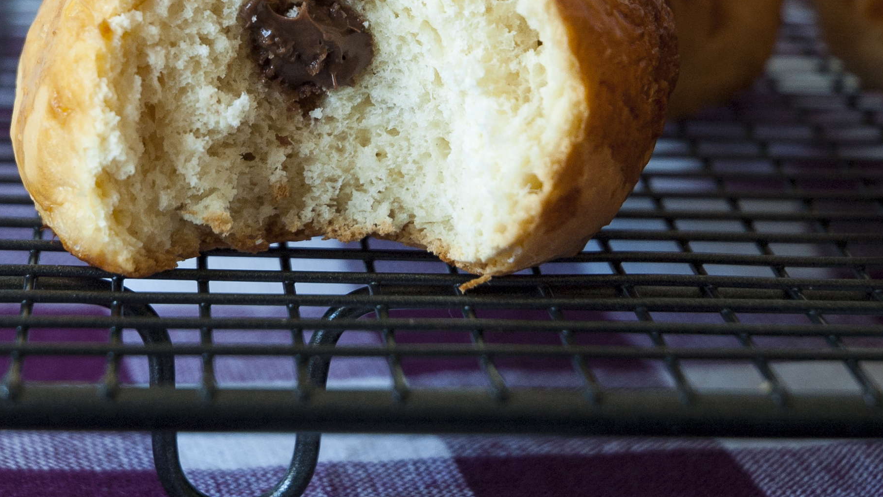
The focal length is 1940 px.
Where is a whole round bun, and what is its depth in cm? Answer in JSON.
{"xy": [348, 50], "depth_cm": 24.9}
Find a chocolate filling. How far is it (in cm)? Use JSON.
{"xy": [307, 37], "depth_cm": 24.9}
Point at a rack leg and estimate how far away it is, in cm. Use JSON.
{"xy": [297, 464], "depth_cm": 23.3}
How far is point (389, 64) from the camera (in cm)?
25.1
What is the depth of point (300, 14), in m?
0.25
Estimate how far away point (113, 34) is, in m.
0.24
